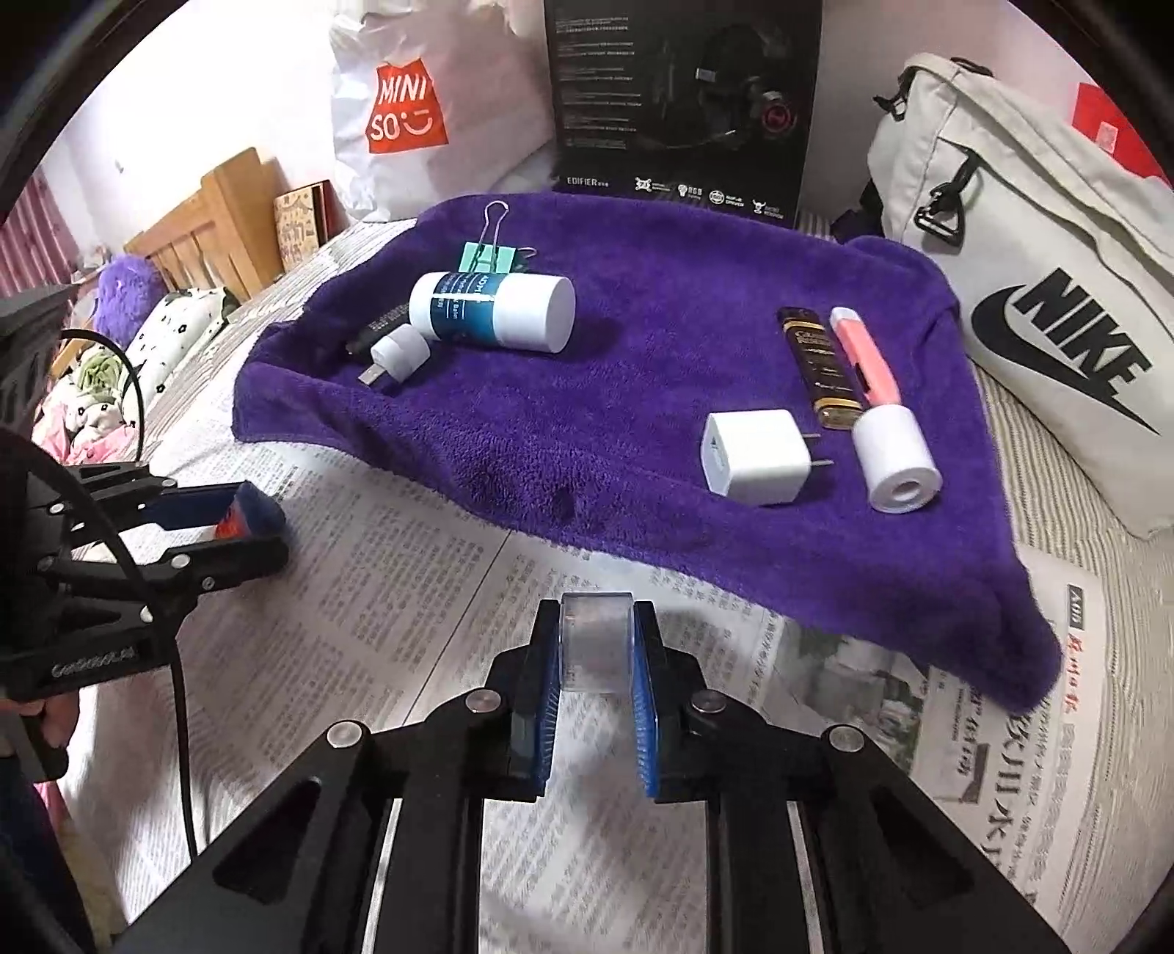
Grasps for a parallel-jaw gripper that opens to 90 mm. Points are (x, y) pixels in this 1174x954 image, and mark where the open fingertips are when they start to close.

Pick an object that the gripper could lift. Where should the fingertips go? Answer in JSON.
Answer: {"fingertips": [[864, 405], [908, 551]]}

